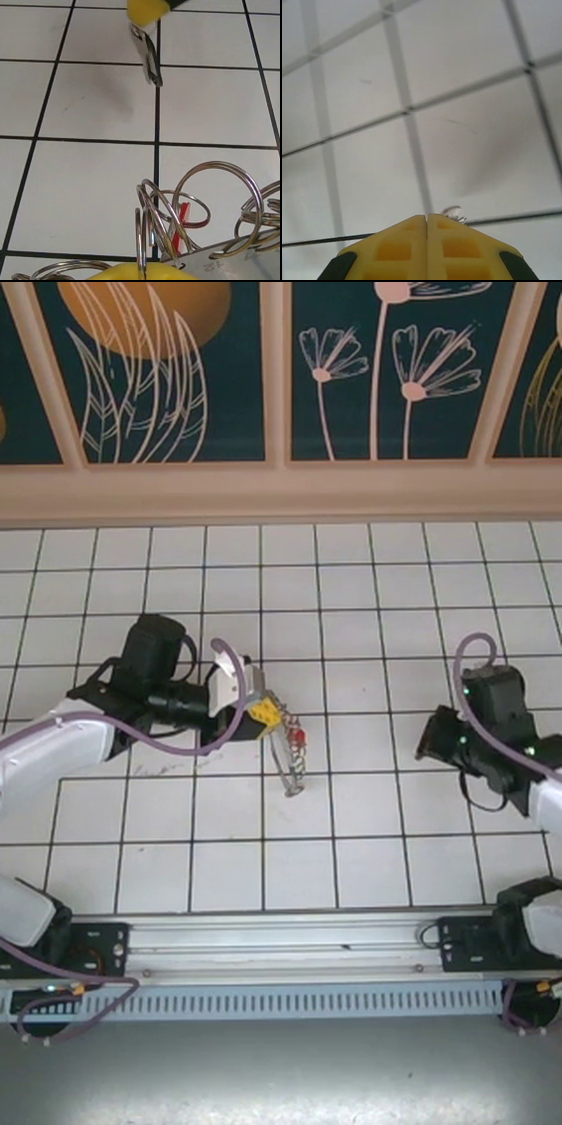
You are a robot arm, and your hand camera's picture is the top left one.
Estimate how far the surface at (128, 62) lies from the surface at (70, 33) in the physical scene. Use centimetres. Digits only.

7.9

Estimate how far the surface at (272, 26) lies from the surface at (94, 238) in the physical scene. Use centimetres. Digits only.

31.1

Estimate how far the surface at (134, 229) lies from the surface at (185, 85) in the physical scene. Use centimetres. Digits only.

15.5

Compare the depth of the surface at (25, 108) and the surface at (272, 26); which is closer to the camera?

surface at (25, 108)

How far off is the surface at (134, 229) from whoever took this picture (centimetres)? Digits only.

27.1

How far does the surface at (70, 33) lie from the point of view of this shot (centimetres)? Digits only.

41.9

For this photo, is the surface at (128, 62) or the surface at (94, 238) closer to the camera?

surface at (94, 238)

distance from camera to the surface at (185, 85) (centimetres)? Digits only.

36.7

